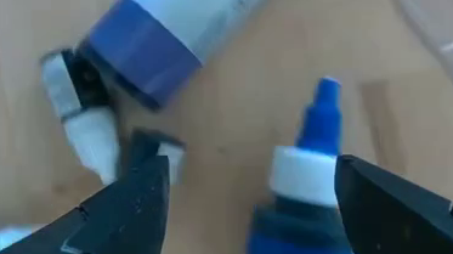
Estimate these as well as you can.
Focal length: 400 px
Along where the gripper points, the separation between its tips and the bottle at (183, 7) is four centimetres.
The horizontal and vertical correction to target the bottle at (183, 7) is two centimetres left and four centimetres up.
